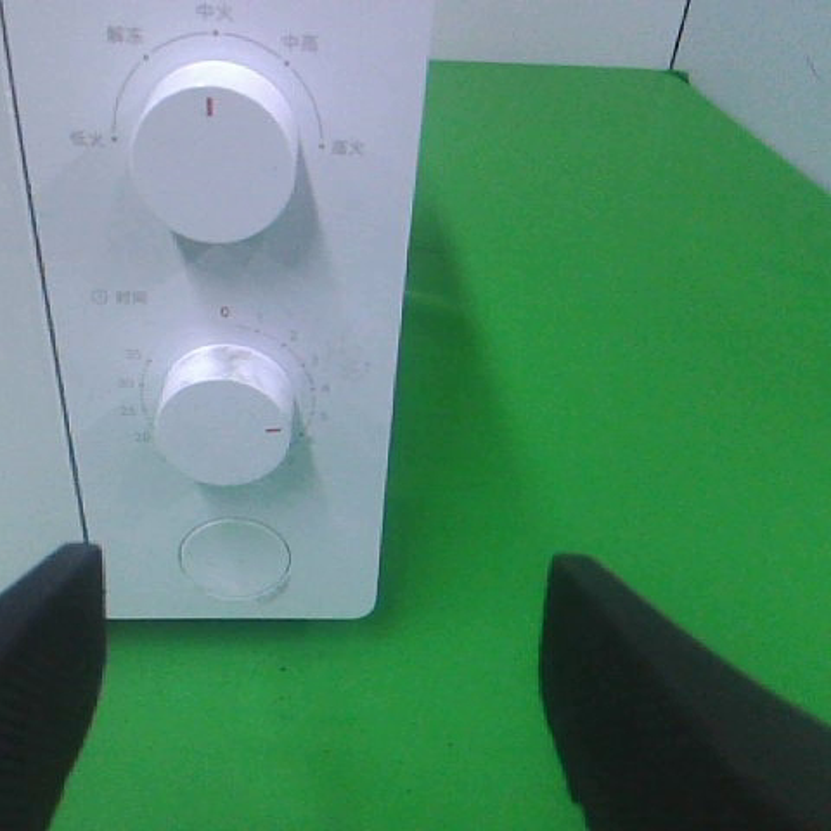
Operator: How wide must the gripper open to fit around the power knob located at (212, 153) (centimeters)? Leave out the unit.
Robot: 3.5
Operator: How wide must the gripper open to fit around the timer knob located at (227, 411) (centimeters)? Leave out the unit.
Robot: 3.6
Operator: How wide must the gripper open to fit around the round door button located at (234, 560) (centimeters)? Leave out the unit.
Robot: 3.4
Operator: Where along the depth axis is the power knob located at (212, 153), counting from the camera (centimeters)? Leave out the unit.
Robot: 18.8
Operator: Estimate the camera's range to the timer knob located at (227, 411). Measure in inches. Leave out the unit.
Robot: 8.9
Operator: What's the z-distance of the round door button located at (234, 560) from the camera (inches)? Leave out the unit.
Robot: 10.8
